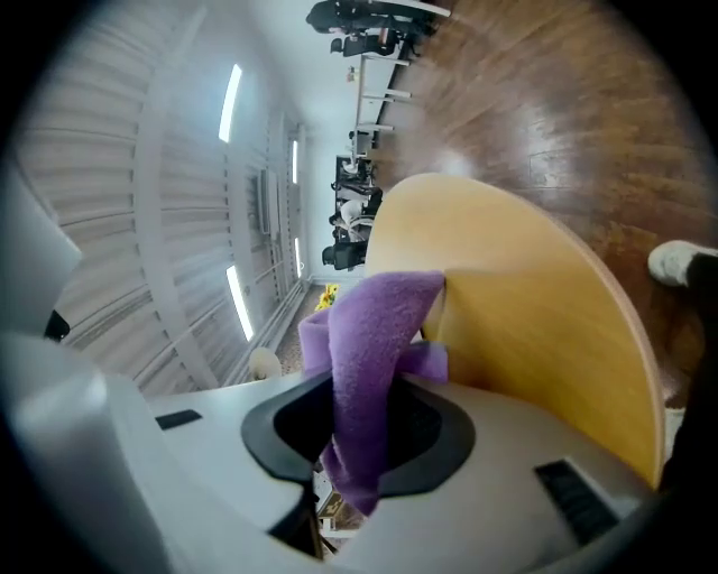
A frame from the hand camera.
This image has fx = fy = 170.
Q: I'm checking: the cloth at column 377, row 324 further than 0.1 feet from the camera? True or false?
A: true
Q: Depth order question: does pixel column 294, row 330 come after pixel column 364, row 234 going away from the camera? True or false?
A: true
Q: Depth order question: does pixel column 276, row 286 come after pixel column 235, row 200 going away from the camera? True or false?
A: true
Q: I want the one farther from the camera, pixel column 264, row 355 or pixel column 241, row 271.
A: pixel column 241, row 271
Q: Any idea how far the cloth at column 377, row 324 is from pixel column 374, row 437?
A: 0.2 feet
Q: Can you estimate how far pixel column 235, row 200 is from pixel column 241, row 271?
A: 4.6 feet
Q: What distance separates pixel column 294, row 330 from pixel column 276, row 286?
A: 4.7 feet
